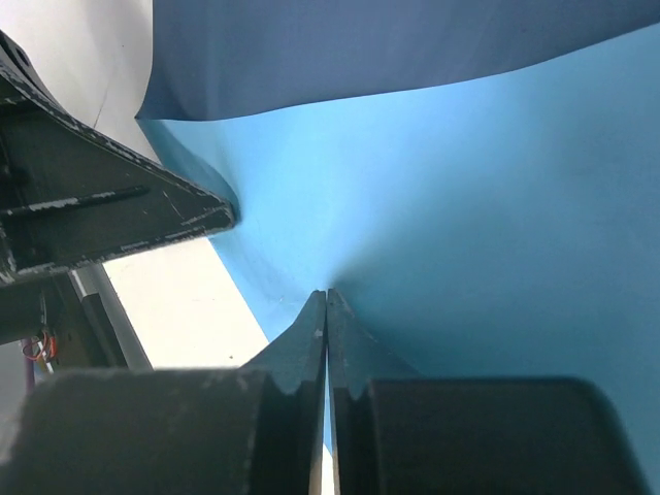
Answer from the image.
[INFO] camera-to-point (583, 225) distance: 10.1 cm.
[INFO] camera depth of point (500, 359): 12.0 cm.
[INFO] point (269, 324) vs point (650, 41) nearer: Point (650, 41).
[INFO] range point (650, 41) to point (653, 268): 5.3 cm.
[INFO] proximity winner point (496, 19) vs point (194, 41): Point (496, 19).
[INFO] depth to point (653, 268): 9.5 cm.
